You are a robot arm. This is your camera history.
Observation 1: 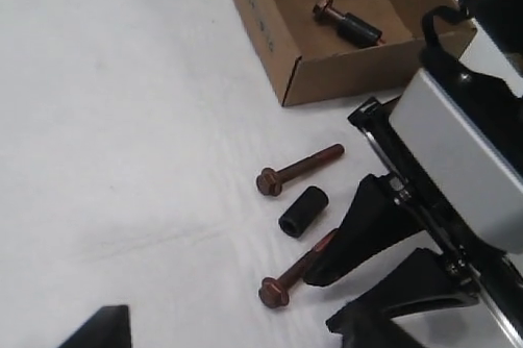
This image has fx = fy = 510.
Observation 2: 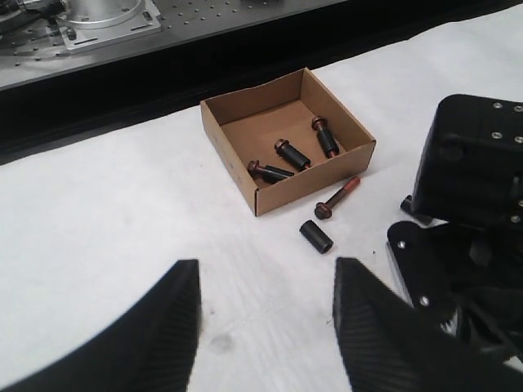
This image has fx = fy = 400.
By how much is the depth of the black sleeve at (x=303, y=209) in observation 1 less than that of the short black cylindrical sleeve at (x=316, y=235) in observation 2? 3.1 inches
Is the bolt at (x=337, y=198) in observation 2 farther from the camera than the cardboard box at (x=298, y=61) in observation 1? yes
